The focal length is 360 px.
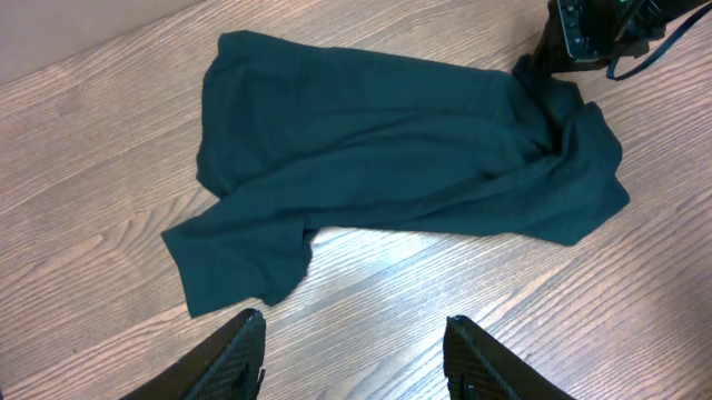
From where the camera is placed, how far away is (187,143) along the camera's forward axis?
467mm

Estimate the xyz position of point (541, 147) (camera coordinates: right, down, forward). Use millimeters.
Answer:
(229, -67, 448)

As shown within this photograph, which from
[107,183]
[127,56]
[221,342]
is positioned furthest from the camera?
[127,56]

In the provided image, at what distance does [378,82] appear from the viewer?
1.562 feet

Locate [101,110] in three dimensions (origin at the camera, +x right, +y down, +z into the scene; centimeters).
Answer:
(-34.1, -12.0, 47.8)

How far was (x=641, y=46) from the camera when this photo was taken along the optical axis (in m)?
0.346

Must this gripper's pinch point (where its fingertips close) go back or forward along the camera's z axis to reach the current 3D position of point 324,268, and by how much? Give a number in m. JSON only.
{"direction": "forward", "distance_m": 0.338}

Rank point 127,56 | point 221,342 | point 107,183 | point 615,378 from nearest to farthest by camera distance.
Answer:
point 221,342, point 615,378, point 107,183, point 127,56

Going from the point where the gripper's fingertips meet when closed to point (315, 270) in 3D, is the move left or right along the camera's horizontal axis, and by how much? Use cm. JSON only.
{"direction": "left", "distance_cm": 4.9}

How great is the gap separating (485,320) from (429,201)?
153mm

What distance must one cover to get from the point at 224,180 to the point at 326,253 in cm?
15.7

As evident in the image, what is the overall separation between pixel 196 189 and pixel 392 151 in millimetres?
251

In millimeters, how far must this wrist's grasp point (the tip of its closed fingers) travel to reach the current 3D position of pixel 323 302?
344

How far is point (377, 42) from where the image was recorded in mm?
492

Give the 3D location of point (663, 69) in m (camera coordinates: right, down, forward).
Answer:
(0.411, -0.176, 0.481)

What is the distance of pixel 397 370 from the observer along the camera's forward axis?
1.345 ft

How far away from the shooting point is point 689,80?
18.80 inches

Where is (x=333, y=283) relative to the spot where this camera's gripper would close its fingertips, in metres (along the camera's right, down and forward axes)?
(-0.028, 0.065, 0.335)

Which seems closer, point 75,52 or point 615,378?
point 615,378

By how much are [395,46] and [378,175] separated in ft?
0.609

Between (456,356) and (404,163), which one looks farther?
(404,163)

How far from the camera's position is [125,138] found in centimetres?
47.0

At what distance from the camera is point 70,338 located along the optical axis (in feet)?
1.378

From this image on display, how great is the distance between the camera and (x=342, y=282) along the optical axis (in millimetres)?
430

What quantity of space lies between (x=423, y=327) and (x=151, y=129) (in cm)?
42.5

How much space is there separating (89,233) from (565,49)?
22.48 inches

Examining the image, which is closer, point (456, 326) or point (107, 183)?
point (456, 326)
